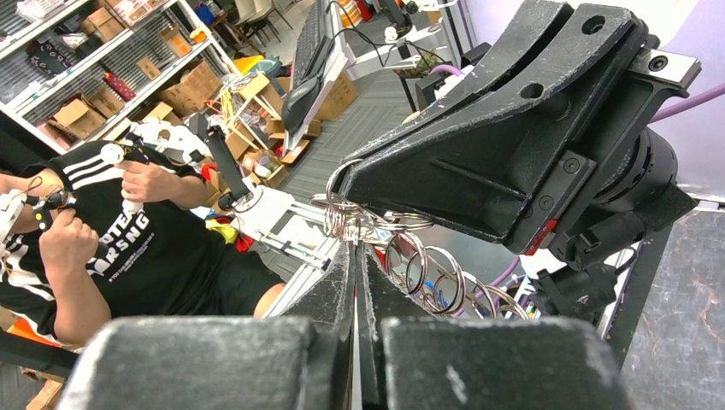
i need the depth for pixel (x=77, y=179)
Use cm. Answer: approximately 82.5cm
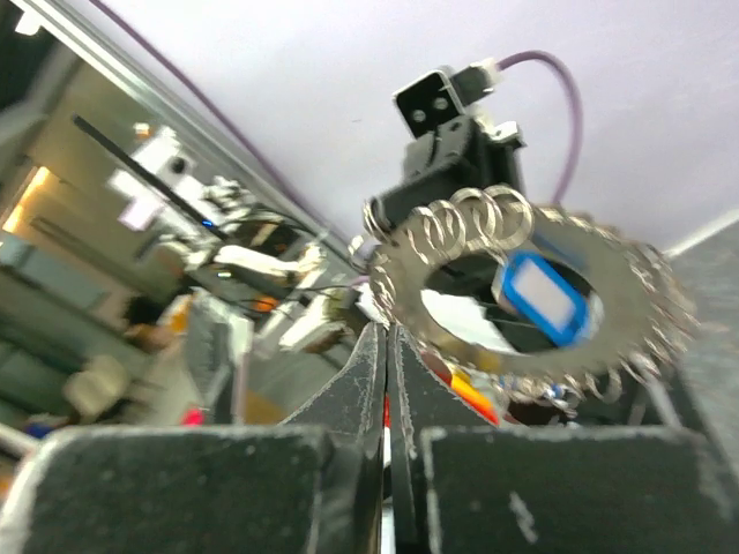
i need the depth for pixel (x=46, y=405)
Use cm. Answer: approximately 487.6cm
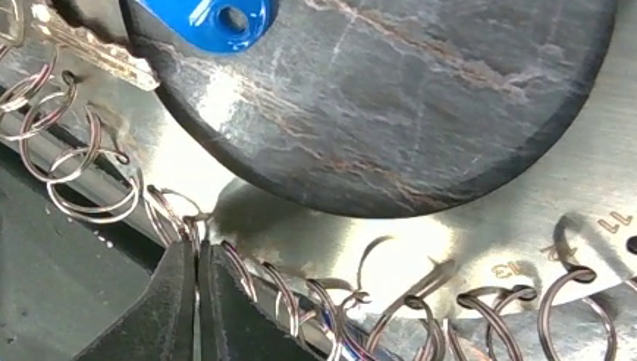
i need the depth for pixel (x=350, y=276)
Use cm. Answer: approximately 14.7cm
